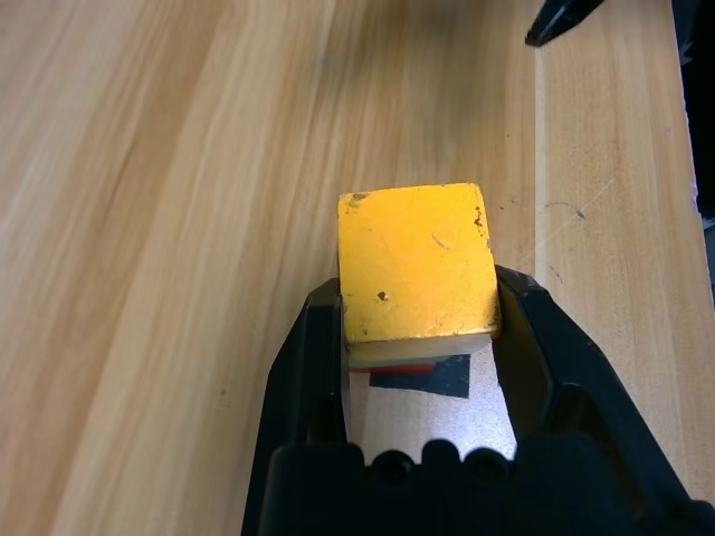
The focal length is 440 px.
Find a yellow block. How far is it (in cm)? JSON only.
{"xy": [418, 276], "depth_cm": 11.3}
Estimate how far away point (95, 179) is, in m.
0.267
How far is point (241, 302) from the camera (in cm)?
23.7
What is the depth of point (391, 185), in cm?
25.9
